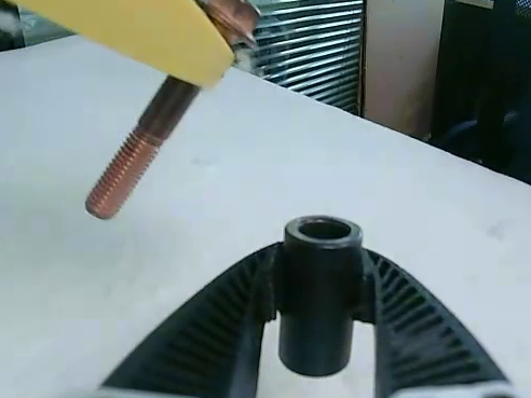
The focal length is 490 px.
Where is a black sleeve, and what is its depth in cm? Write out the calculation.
Position in the image: (320, 296)
Endpoints: (301, 373), (332, 217)
Apparent span = sqrt((332 - 301)**2 + (373 - 217)**2) = 159 px
Real span ~ 4.3 cm
Depth = focal length * real span / apparent span = 490 * 4.3 / 159 = 13.3 cm
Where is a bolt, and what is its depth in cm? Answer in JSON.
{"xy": [162, 128], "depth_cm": 15.0}
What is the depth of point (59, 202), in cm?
35.1
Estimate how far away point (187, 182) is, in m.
0.392
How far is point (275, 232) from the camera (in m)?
0.352
